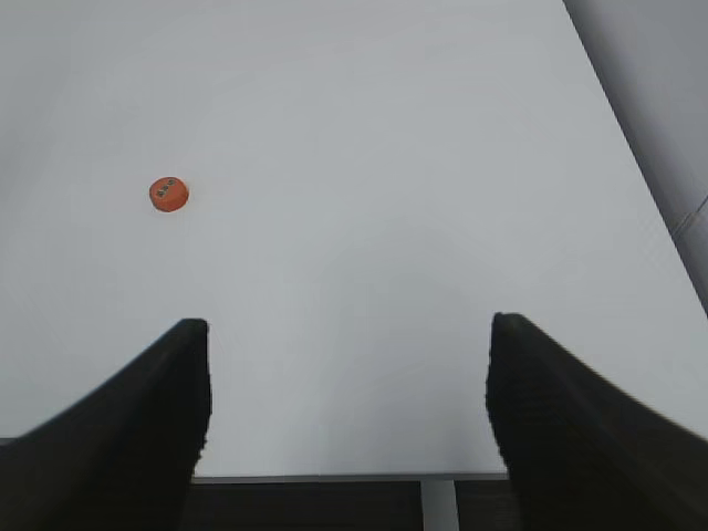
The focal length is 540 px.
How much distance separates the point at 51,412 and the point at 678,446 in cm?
38.4

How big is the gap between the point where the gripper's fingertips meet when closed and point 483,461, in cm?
26.2

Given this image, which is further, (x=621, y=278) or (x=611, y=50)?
(x=611, y=50)

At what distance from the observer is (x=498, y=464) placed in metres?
0.34

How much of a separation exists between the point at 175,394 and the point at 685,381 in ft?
1.26

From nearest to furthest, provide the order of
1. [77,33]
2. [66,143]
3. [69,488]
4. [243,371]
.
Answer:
[69,488], [243,371], [66,143], [77,33]

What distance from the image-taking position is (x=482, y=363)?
1.250ft

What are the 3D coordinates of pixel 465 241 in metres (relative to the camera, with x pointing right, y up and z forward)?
(0.088, 0.002, 0.443)

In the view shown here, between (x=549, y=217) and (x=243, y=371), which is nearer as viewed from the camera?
(x=243, y=371)

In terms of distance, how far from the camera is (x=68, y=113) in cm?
52.9

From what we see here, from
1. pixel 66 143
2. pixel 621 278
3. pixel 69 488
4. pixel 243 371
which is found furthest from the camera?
pixel 66 143

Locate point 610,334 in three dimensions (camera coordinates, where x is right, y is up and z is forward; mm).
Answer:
(183, -65, 396)

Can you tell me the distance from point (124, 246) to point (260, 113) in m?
0.18

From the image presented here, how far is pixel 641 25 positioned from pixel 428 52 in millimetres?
218

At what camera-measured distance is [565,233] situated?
448 mm

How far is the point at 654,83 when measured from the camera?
545 millimetres

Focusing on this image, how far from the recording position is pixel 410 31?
616 mm

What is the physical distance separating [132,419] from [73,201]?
43.9cm

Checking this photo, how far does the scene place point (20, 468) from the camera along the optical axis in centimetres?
6.7

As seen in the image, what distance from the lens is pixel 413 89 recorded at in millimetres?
556

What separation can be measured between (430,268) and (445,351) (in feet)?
0.23

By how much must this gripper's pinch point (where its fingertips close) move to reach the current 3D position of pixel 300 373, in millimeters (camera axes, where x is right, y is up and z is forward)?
(-38, -63, 254)

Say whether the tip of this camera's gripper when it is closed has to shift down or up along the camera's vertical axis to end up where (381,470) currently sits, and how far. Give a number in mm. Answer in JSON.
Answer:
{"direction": "down", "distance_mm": 115}

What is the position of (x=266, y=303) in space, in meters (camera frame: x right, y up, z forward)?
(-0.068, -0.044, 0.407)

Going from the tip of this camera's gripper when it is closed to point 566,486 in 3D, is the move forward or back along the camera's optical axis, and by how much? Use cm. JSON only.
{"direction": "back", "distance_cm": 3.8}

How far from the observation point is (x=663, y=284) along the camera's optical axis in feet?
1.38

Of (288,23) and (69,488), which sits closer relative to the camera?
(69,488)
